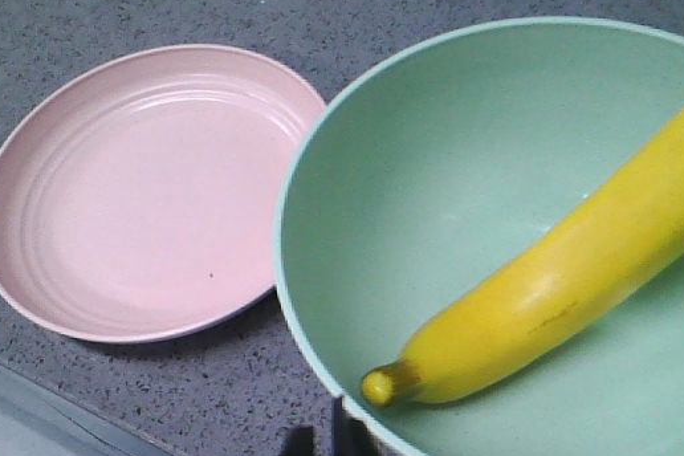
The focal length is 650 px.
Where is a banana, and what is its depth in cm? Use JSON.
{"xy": [573, 273], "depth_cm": 25.2}
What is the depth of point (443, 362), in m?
0.260
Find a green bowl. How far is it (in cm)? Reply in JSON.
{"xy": [467, 192], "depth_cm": 31.3}
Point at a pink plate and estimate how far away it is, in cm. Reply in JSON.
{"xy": [142, 187], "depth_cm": 37.7}
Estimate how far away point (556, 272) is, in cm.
25.4
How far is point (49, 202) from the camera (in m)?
0.376
